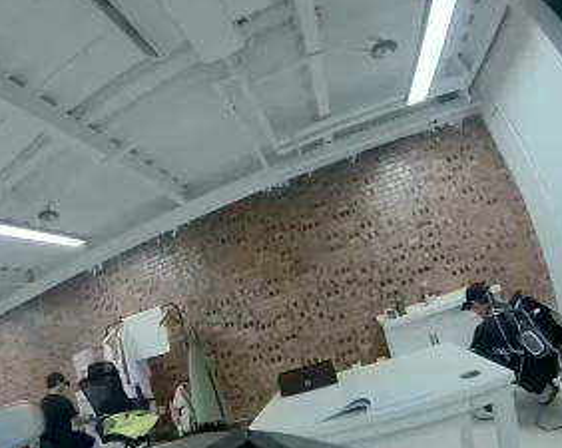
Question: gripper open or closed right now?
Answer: I can't tell, since the gripper's jaws aren't clearly visible in this view.

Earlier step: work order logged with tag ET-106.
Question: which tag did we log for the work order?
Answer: The work order was logged with tag ET-106.

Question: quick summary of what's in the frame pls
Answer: A tilted view of a room with a white desk holding a dark boxy item and an open book or magazine, clothes hanging on the left, and a person in a dark cap on the right with another at the far left.

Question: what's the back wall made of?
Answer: Looks like brick

Question: Which of the book located at column 365, row 405 or the table located at column 423, row 377 is the shorter distance from the camera?
Answer: The book.

